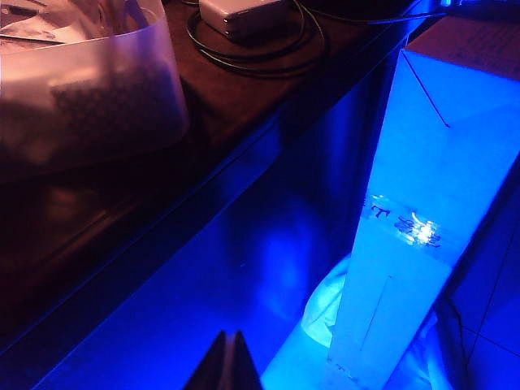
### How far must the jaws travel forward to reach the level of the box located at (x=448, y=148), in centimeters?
around 24.6 centimeters

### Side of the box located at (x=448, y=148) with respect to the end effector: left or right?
right

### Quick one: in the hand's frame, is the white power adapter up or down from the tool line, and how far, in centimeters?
up by 3.3 centimeters

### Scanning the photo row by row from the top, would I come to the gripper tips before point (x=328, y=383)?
yes

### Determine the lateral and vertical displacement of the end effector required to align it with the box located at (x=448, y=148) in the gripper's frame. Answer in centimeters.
right by 16.9 centimeters / down by 5.7 centimeters

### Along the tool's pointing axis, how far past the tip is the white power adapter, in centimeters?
around 37.6 centimeters

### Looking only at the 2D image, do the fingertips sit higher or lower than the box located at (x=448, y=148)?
lower

